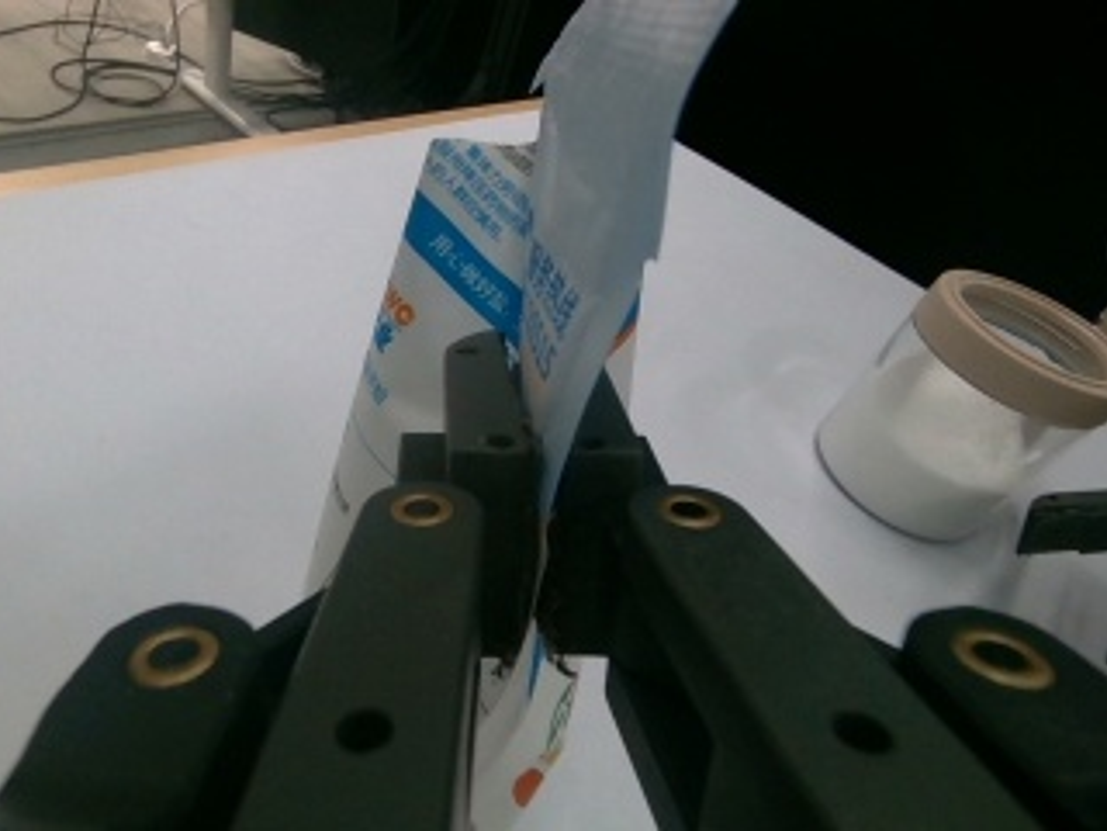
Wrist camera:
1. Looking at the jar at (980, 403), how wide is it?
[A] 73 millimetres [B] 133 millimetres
A
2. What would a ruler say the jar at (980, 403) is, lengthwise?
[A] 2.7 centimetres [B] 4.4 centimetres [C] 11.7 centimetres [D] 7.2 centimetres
C
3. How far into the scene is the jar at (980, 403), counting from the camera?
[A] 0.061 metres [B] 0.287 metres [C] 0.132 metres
B
